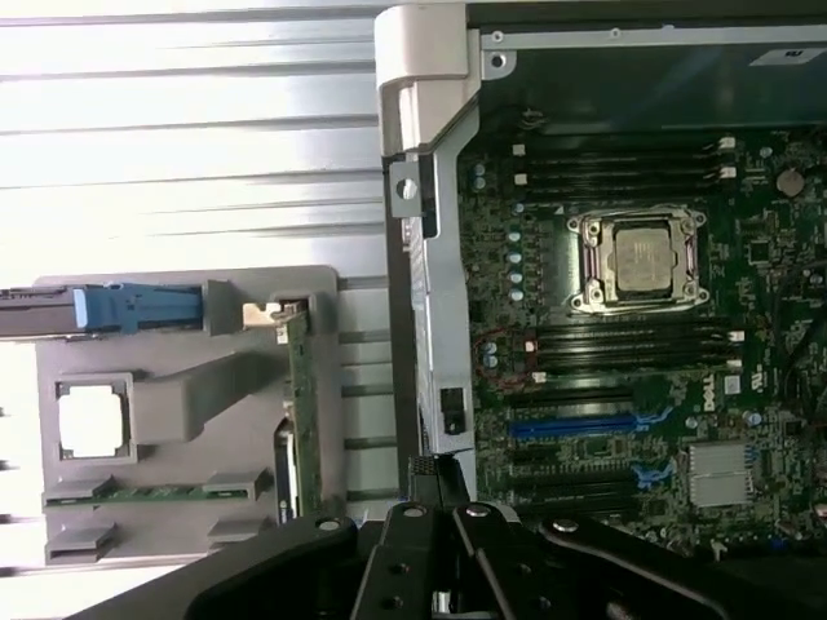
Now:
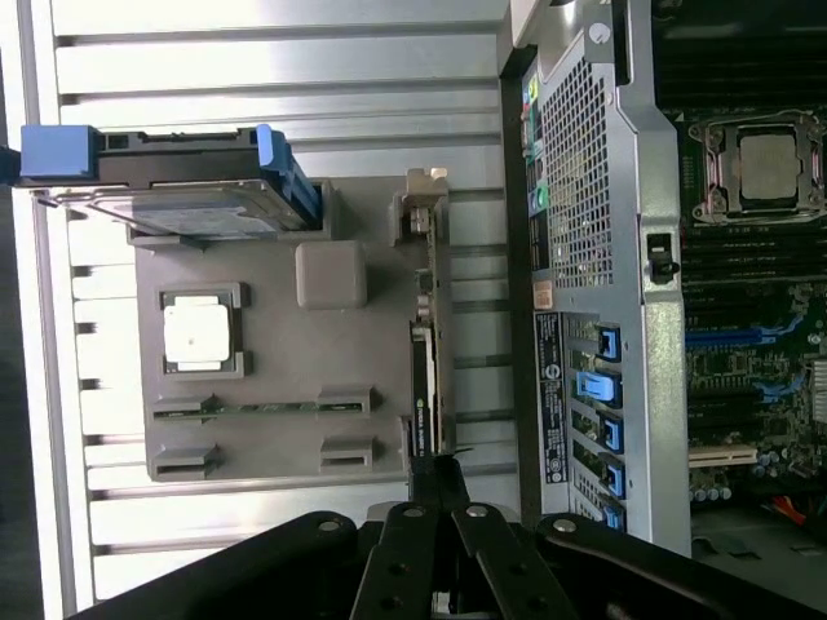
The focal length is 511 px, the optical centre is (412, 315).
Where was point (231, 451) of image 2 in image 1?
[129, 531]
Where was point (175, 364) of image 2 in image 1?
[70, 451]
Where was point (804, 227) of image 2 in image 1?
[681, 316]
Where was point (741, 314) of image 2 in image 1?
[619, 400]
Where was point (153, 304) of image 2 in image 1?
[50, 393]
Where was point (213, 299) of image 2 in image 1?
[107, 388]
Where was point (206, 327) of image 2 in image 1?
[99, 416]
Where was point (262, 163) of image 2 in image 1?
[80, 325]
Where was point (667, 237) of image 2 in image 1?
[459, 391]
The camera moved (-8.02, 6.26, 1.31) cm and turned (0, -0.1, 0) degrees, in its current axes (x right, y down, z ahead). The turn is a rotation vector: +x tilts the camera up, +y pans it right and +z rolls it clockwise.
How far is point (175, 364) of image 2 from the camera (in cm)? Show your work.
Match in image 1: (70, 451)
Lens distortion: small
Without the rotation = (70, 451) rotated by (0, 0.1, 0) degrees = (71, 451)
Shift in x = 71 - 175 = -104 px
Pixels from centre = 71 - 412 = -341 px
Depth = (focal length * move right - pixels from centre * move ahead) / shift = (511 * (-8.02) - (-341) * 1.31) / (-104) = (-4098.22 - (-446.71)) / (-104) = -3651.51 / (-104) = 35.1 cm
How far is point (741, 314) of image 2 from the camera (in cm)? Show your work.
Match in image 1: (619, 400)
Lens distortion: small
Without the rotation = (619, 400) rotated by (0, 0.1, 0) degrees = (620, 400)
Shift in x = 620 - 741 = -121 px
Pixels from centre = 620 - 412 = 208 px
Depth = (focal length * move right - pixels from centre * move ahead) / shift = (511 * (-8.02) - 208 * 1.31) / (-121) = (-4098.22 - 272.48) / (-121) = -4370.7 / (-121) = 36.1 cm
